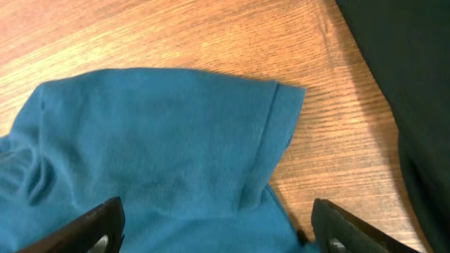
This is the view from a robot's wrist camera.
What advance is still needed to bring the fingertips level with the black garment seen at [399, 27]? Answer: 8.4 centimetres.
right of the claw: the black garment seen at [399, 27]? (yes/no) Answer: Yes.
